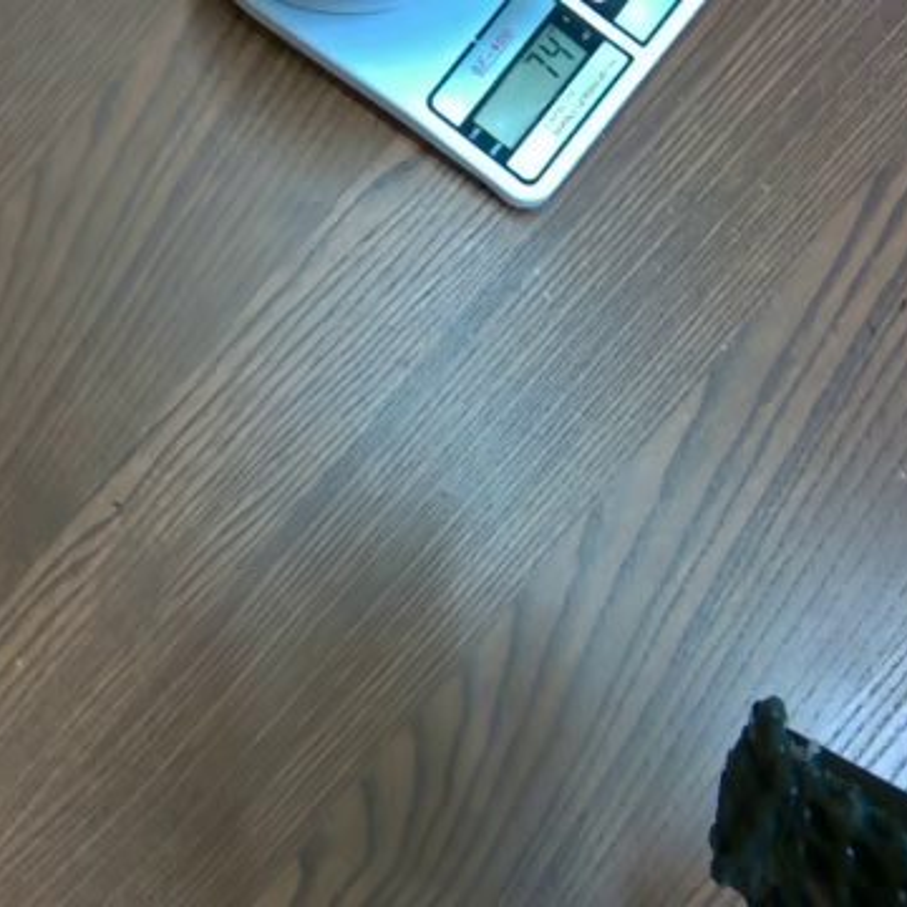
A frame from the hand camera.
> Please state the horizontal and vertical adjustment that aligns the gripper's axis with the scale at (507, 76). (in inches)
right by 2.6 inches; up by 2.6 inches
